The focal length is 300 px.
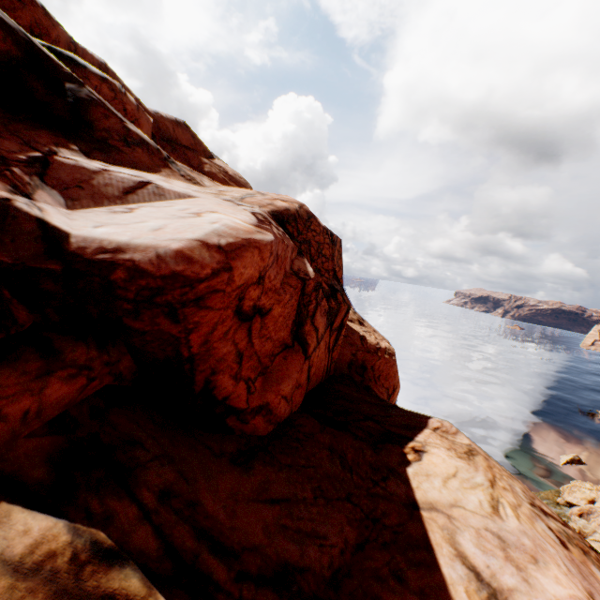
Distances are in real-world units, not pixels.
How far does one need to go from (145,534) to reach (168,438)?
2.44 m

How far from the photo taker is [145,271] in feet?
19.5

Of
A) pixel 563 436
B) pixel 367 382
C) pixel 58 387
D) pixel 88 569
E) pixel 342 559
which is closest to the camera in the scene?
pixel 88 569

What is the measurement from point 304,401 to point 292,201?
929 centimetres

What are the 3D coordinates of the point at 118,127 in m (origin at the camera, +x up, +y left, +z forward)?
(6.92, 7.26, 12.01)

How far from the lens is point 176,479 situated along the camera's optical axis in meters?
5.96

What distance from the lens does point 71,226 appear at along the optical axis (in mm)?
6824

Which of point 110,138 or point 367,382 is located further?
point 367,382

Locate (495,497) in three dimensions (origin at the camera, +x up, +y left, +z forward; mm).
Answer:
(-5021, -4973, 7633)

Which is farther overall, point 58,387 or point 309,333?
point 309,333

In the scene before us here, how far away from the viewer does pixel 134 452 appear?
597cm

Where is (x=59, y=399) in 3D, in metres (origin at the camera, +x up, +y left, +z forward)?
(-1.77, 4.25, 5.30)

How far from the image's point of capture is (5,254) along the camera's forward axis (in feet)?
19.1

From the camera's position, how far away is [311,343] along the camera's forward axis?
10836mm

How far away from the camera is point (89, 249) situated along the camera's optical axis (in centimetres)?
630

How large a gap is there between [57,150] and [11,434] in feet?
27.3

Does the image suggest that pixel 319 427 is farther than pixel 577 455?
No

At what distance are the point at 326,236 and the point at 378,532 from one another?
37.1 ft

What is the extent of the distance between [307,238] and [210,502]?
33.1 ft

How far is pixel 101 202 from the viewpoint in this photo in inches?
338

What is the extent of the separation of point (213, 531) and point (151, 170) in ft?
40.6

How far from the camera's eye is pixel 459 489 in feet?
25.6

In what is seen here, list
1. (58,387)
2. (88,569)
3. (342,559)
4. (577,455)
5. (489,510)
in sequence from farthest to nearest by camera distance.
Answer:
(577,455) > (489,510) > (342,559) > (58,387) > (88,569)
